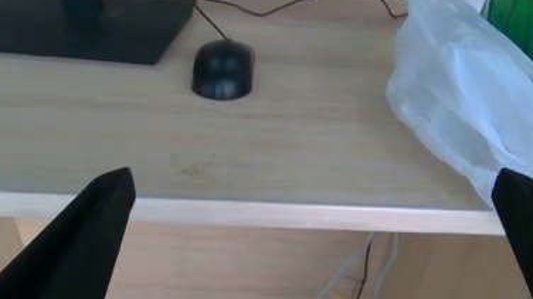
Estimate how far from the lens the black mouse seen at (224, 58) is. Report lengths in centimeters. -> Depth: 38.1 cm.
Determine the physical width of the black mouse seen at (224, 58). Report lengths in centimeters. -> About 4.8 cm.
